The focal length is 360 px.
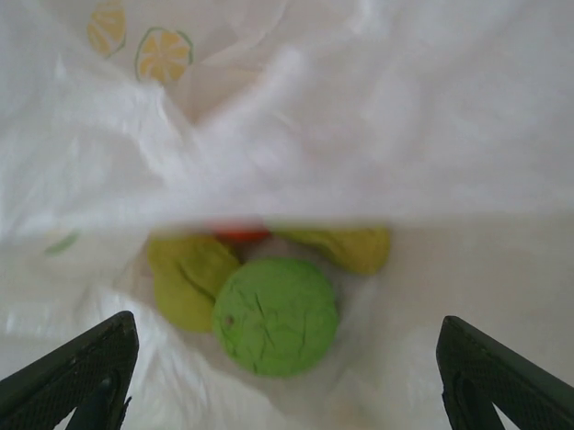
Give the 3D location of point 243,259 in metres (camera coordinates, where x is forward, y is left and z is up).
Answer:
(0.283, 0.034, -0.035)

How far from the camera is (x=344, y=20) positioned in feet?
1.074

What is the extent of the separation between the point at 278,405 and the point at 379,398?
67mm

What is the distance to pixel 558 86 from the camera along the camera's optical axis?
0.706 feet

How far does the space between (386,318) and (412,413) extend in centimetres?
5.1

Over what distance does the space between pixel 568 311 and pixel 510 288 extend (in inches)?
1.01

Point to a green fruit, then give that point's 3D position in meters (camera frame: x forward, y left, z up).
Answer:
(276, 314), at (0.194, 0.006, -0.053)

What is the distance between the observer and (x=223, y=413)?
248 millimetres

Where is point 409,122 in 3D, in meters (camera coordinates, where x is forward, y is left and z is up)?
(0.258, -0.088, 0.066)

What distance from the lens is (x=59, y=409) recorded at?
66 millimetres

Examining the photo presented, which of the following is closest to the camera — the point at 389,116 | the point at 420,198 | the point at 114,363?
the point at 114,363

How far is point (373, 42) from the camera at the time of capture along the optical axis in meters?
0.301

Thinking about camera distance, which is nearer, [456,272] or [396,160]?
[456,272]

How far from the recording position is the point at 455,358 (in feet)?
0.287

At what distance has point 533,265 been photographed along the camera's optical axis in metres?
0.191

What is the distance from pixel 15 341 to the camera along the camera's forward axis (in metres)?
0.353

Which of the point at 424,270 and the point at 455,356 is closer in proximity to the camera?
the point at 455,356

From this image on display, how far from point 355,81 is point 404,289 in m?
0.174
